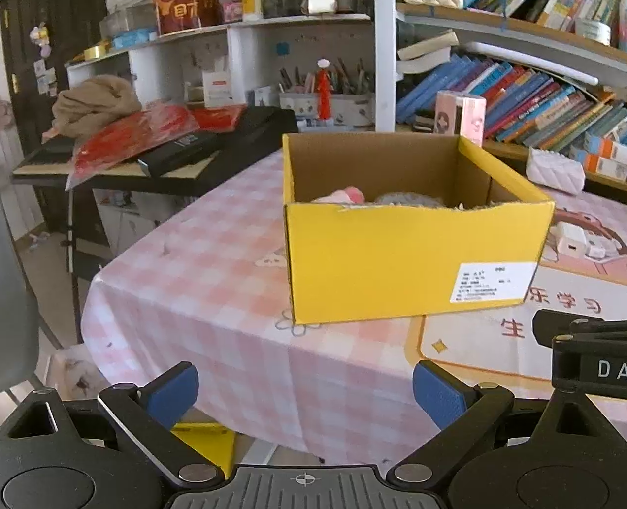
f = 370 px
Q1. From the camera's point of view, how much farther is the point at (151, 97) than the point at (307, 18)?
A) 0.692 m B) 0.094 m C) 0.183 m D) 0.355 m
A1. D

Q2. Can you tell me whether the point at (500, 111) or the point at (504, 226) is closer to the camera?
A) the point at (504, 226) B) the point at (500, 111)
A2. A

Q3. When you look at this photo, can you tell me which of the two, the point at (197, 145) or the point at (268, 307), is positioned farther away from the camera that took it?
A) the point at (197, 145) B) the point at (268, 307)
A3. A

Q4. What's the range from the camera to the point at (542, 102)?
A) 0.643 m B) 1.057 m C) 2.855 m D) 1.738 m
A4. A

